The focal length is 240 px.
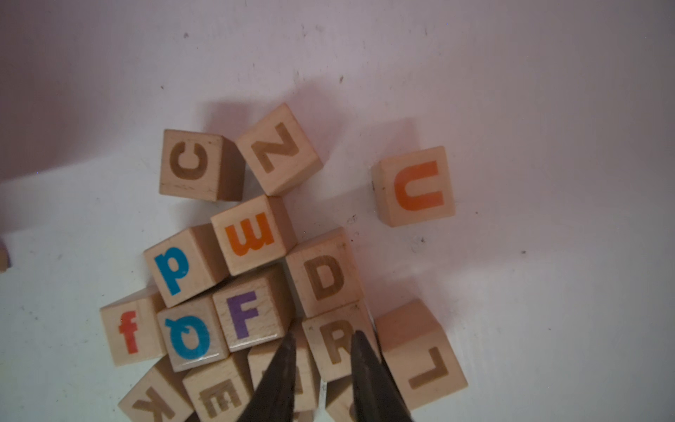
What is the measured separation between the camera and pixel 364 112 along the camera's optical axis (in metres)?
0.134

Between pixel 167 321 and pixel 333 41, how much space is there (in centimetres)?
16.5

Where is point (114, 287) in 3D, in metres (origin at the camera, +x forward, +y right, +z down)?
(0.150, -0.136, 0.046)

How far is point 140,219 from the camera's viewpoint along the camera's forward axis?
146mm

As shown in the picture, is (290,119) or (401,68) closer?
(290,119)

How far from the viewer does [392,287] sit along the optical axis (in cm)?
13.8

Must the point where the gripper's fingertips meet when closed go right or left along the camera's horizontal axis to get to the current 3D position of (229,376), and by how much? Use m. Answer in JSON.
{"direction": "left", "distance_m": 0.049}

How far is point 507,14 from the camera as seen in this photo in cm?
12.8

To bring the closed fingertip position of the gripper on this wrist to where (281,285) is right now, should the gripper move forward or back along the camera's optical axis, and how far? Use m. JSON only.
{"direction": "forward", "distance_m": 0.035}

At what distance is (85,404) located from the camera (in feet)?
0.511

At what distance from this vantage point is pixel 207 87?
0.139 m

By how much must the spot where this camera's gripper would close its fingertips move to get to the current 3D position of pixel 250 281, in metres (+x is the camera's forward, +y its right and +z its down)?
(0.021, -0.039, -0.018)

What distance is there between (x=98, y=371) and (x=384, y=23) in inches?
10.57

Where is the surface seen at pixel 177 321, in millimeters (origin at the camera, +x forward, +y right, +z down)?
(118, -75, 52)

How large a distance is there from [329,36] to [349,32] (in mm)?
12

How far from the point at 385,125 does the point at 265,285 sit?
0.338 feet

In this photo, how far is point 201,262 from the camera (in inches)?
4.57

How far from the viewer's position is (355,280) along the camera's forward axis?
109mm

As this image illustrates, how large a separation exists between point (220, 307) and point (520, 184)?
17.1 centimetres

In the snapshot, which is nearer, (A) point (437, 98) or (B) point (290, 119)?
(B) point (290, 119)

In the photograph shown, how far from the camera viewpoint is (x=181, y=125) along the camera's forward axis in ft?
0.463

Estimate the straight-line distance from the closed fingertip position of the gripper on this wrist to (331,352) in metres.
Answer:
0.020

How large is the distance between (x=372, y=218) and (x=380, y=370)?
3.04 inches

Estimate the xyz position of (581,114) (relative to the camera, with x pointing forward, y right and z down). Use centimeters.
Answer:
(12.7, 13.7, -4.8)

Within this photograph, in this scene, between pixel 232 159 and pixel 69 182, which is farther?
pixel 69 182
